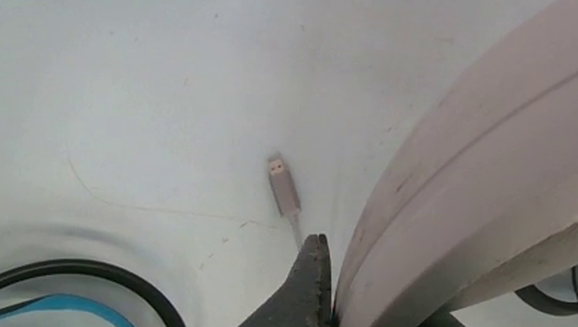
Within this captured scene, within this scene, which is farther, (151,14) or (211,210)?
(151,14)

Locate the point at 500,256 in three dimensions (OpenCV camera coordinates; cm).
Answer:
(2.6, 1.2, 7.0)

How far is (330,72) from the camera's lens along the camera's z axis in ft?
1.737

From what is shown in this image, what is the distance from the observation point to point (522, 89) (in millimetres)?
76

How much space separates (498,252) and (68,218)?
429 millimetres

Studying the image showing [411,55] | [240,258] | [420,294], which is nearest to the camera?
[420,294]

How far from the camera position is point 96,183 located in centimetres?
46.5

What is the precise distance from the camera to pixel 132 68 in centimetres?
49.3

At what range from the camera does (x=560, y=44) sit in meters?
0.077

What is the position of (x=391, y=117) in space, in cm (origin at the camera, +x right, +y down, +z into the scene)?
(9.5, -4.2, 53.1)

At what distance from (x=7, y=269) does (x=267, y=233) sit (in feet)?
0.611

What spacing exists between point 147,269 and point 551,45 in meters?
0.416

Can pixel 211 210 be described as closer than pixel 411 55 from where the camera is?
Yes

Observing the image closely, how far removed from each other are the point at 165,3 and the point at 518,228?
0.485 meters

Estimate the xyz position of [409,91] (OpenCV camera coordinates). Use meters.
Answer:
(0.114, -0.067, 0.542)

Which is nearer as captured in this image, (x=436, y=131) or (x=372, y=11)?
(x=436, y=131)

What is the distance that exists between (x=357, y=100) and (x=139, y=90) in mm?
184

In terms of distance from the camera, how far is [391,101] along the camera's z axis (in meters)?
0.535

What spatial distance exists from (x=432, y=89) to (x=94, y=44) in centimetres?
29.6

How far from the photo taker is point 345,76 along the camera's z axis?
0.532 meters

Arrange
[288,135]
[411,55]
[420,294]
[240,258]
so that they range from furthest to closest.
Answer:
1. [411,55]
2. [288,135]
3. [240,258]
4. [420,294]

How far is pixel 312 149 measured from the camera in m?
0.508

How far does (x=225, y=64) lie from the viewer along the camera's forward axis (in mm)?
511
